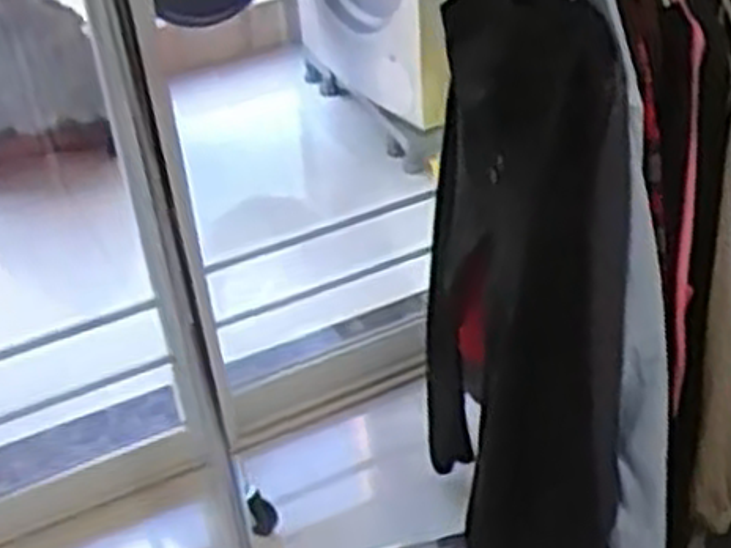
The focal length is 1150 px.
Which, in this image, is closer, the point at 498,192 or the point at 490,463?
the point at 498,192

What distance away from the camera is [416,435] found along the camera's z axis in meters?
2.19

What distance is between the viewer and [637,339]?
1160mm

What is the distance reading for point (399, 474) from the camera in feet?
7.18

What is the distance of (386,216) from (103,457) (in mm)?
642

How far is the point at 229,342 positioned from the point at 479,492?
91.9cm

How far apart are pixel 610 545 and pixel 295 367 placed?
958mm

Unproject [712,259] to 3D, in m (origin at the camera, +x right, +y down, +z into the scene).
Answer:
(0.377, -0.017, 1.224)

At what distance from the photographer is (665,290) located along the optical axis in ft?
3.90

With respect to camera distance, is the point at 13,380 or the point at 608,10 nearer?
the point at 608,10

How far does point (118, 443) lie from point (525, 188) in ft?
3.48

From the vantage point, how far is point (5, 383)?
1.82 m

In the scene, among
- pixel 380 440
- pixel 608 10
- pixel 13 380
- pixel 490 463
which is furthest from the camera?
pixel 380 440

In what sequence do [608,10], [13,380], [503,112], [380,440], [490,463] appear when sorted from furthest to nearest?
[380,440] > [13,380] > [490,463] > [503,112] > [608,10]

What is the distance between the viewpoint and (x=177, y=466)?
203.3 centimetres

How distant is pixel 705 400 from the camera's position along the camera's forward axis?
51.04 inches

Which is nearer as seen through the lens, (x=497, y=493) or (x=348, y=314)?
(x=497, y=493)

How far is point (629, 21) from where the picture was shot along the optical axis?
1122 millimetres

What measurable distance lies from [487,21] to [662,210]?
1.111 feet

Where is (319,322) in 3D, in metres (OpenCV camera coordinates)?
(-0.092, 0.097, 2.320)

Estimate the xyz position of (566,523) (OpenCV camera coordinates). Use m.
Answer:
(0.249, 0.311, 1.405)

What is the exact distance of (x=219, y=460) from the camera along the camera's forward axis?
2024 millimetres

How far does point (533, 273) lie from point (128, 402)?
1.15 m
